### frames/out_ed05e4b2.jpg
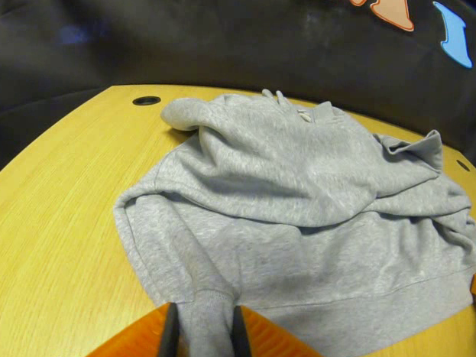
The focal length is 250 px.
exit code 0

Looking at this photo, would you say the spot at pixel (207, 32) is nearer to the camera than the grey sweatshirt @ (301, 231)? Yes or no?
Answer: no
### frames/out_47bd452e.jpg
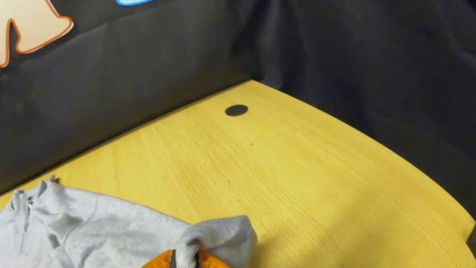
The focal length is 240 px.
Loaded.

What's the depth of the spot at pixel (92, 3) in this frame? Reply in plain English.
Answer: Estimated at 449 millimetres.
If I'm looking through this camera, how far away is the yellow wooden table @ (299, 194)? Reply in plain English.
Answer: That's 329 millimetres.
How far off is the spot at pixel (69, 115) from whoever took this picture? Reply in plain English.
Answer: That's 510 millimetres.
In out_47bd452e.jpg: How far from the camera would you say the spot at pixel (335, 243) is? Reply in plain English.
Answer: The depth is 246 millimetres.
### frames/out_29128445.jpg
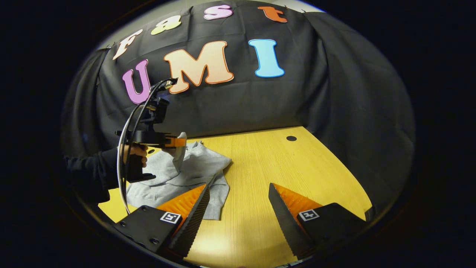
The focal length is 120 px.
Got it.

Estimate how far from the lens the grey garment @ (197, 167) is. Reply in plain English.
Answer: Depth: 412 millimetres.
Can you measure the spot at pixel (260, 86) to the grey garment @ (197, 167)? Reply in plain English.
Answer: Somewhere around 619 millimetres.
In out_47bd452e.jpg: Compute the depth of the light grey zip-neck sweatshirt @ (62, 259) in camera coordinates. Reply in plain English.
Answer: It's roughly 213 millimetres from the lens.
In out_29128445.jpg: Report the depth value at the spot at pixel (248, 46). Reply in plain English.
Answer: Somewhere near 558 millimetres.
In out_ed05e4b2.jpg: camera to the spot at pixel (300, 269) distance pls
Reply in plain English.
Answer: Looks like 167 millimetres.
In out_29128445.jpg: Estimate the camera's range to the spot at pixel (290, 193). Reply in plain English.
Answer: About 112 millimetres.
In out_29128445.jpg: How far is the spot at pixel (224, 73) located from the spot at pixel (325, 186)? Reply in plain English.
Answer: Looks like 780 millimetres.
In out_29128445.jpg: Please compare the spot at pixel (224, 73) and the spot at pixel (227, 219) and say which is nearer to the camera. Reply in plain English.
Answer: The spot at pixel (227, 219), I think.
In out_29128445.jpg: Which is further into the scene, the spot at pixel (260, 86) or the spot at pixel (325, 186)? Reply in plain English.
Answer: The spot at pixel (260, 86) is further.
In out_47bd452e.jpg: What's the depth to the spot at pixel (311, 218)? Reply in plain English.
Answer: It's about 287 millimetres away.
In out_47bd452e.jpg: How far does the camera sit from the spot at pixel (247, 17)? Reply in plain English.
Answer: Around 711 millimetres.
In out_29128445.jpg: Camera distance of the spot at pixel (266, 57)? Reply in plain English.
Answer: Maybe 602 millimetres.
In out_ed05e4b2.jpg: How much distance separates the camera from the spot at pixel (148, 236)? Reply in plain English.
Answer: Approximately 167 millimetres.
